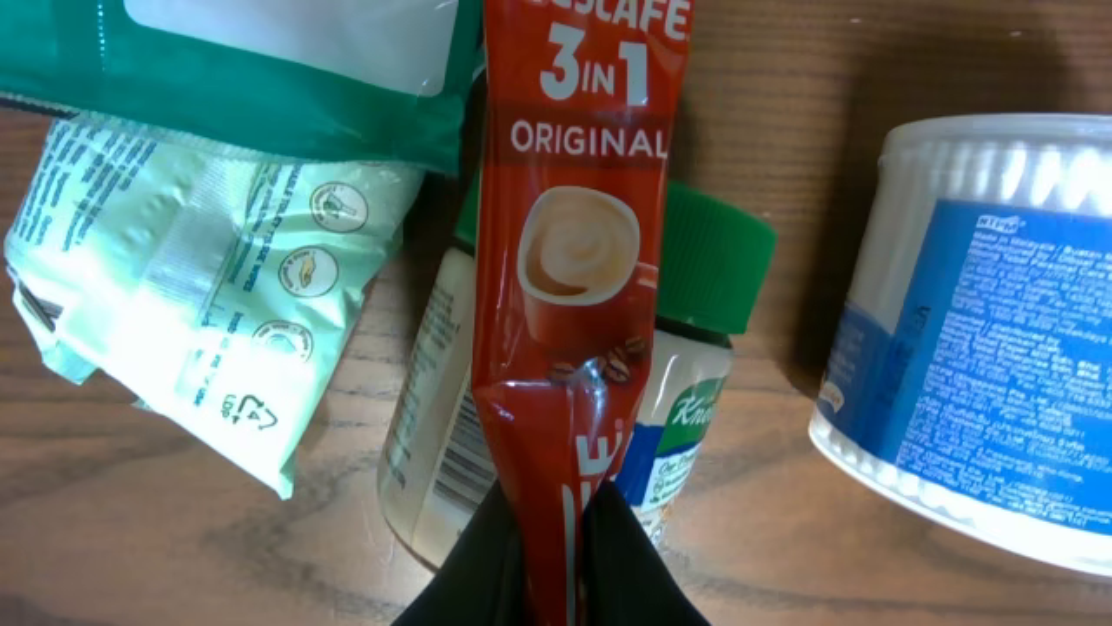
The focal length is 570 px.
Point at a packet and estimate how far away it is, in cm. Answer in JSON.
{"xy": [584, 58], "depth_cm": 7.2}
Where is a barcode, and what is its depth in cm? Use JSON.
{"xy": [464, 475], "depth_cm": 10.2}
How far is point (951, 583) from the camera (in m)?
0.199
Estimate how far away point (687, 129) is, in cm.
15.7
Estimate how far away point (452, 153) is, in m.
0.124
